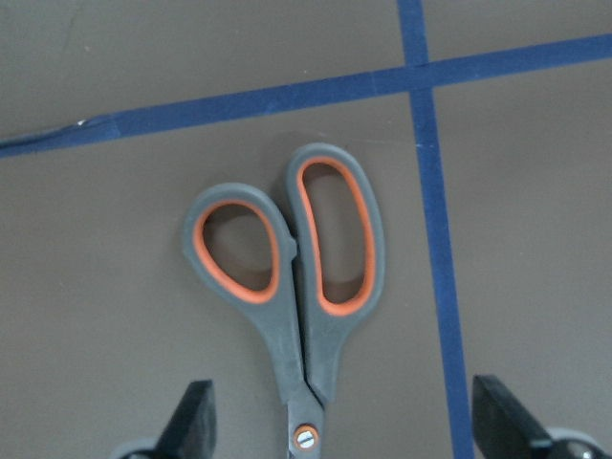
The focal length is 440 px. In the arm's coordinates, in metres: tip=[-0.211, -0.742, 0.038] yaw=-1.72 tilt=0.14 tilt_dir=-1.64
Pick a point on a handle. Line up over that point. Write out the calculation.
Handle: pixel (330, 320)
Spot straight below the gripper: (329, 364)
Offset right in the picture ≈ 0.001 m
Offset up in the picture ≈ 0.018 m
Picture right, in the arm's axes = (cos(yaw), sin(yaw)) = (cos(-1.72), sin(-1.72)) = (-0.149, -0.989)
Picture up, in the arm's axes = (-sin(yaw), cos(yaw)) = (0.989, -0.149)
Move = offset right * picture right + offset up * picture up = 0.001 * (-0.149, -0.989) + 0.018 * (0.989, -0.149) = (0.018, -0.004) m
New position = tip + move = (-0.211, -0.742) + (0.018, -0.004) = (-0.193, -0.746) m
Distance to move = sqrt(0.018^2 + (-0.004)^2) = 0.018 m
Lined up to begin with (within 0.02 m)? 0.018 < 0.02, so yes
